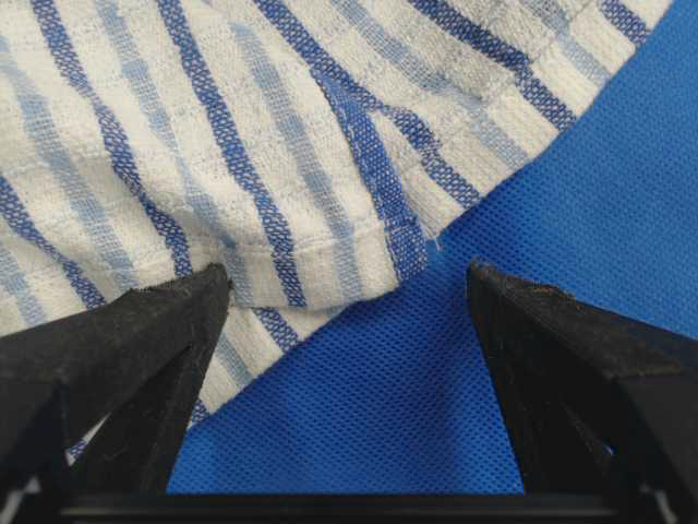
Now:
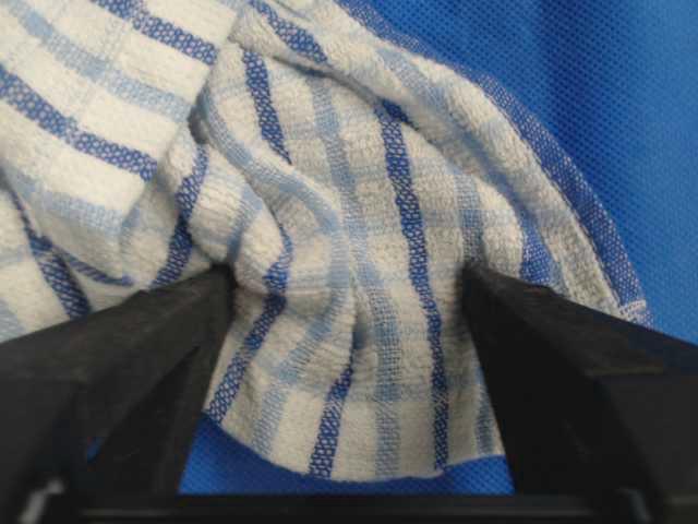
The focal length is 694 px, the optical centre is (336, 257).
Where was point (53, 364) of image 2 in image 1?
on the gripper
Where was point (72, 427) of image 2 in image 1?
on the gripper
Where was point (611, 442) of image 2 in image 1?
on the gripper
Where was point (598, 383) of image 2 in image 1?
on the gripper
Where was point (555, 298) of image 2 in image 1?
on the gripper
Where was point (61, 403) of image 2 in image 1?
on the gripper
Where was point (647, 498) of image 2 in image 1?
on the gripper
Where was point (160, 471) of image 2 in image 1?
on the gripper
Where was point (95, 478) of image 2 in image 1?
on the gripper
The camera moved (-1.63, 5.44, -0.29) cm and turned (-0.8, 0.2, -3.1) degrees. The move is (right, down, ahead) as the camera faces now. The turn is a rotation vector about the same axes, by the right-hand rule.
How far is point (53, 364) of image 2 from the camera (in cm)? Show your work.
Match in image 1: it moves with the camera, so can't triangulate
Estimated depth ≈ 9.8 cm
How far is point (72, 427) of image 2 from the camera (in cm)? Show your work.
Match in image 1: it moves with the camera, so can't triangulate
Estimated depth ≈ 9.0 cm
